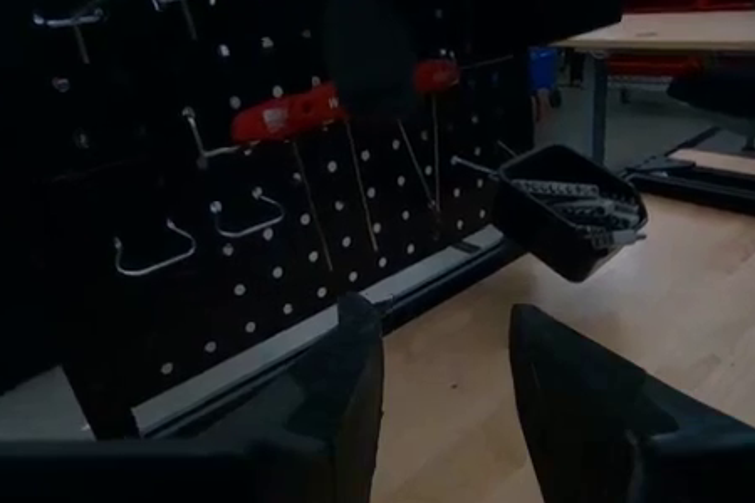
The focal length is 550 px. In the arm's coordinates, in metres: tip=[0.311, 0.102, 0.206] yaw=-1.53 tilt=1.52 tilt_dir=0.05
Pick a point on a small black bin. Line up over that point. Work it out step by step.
Small black bin: at (529, 220)
Where the gripper would land: below the image
Gap right in the image ≈ 0.091 m
Gap up in the image ≈ 0.326 m
Image right, in the arm's axes = (cos(yaw), sin(yaw)) = (cos(-1.53), sin(-1.53)) = (0.041, -0.999)
Image up, in the arm's axes = (-sin(yaw), cos(yaw)) = (0.999, 0.041)
Move = gap right · image right + gap up · image up = 0.091 · (0.041, -0.999) + 0.326 · (0.999, 0.041) = (0.329, -0.078) m
Goal = tip + move = (0.311, 0.102) + (0.329, -0.078) = (0.640, 0.024) m
Distance to move = √(0.329² + (-0.078)²) = 0.338 m
Already lined up (within 0.02 m)? 0.338 ≥ 0.02, so no
